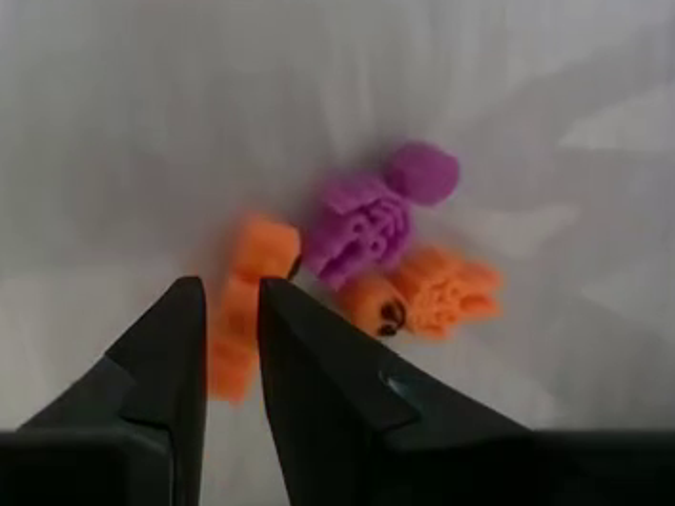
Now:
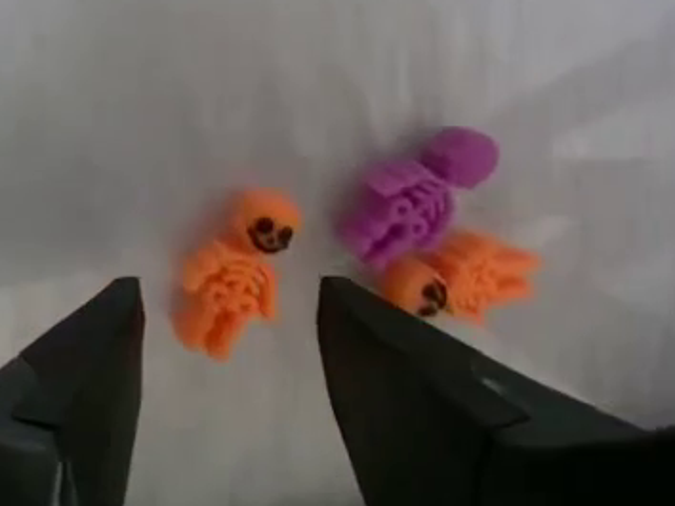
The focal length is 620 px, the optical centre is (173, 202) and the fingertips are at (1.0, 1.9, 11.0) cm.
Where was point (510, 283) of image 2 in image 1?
[475, 301]
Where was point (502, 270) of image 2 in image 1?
[466, 287]
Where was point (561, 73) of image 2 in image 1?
[536, 80]
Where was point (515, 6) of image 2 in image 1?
[488, 10]
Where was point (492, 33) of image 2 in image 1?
[462, 39]
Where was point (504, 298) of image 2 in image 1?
[469, 317]
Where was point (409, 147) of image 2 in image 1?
[370, 162]
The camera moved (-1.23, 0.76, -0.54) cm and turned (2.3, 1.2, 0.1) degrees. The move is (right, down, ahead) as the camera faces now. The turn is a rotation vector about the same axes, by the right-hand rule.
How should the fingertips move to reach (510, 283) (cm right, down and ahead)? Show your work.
Match in image 1: (475, 301)
Lens distortion: small
Corrected for the turn = (475, 301) rotated by (-2.3, -1.2, -0.1) degrees = (461, 325)
Shift in x = 461 - 510 = -49 px
Pixels from centre = 461 - 173 = 288 px
Depth = (focal length · move right - pixels from centre · move ahead) / shift = (620 · (-1.23) - 288 · (-0.54)) / (-49) = (-762.6 - (-155.52)) / (-49) = -607.08 / (-49) = 12.4 cm
Right of the camera = (x - centre x) · depth / focal length = (510 - 173) · 12.4 / 620 = 6.7 cm
Down from the camera = (y - centre y) · depth / focal length = (283 - 202) · 12.4 / 620 = 1.6 cm
From the fingertips = (right, down, depth) - fingertips = (6.7, 1.6, 12.4) - (1.0, 1.9, 11.0) = (5.7, -0.3, 1.4) cm
If I closed now, would that point be between the fingertips? no
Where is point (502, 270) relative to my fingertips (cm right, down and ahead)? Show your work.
Match in image 1: (466, 287)
Lens distortion: small
Corrected for the turn = (466, 287) rotated by (-2.3, -1.2, -0.1) degrees = (452, 311)
Shift in x = 452 - 502 = -50 px
Pixels from centre = 452 - 173 = 279 px
Depth = (focal length · move right - pixels from centre · move ahead) / shift = (620 · (-1.23) - 279 · (-0.54)) / (-50) = (-762.6 - (-150.66)) / (-50) = -611.94 / (-50) = 12.2 cm
Right of the camera = (x - centre x) · depth / focal length = (502 - 173) · 12.2 / 620 = 6.5 cm
Down from the camera = (y - centre y) · depth / focal length = (270 - 202) · 12.2 / 620 = 1.3 cm
From the fingertips = (right, down, depth) - fingertips = (6.5, 1.3, 12.2) - (1.0, 1.9, 11.0) = (5.5, -0.6, 1.2) cm
If I closed now, would that point be between the fingertips? no
